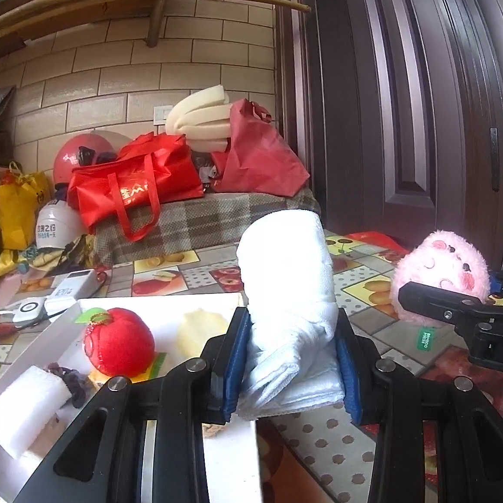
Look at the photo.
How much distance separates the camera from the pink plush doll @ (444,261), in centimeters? 15.0 centimeters.
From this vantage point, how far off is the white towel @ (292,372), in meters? 0.079 meters.
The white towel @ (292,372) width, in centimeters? 3.4 centimeters.
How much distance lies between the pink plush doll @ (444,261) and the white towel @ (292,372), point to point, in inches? 5.0 inches.
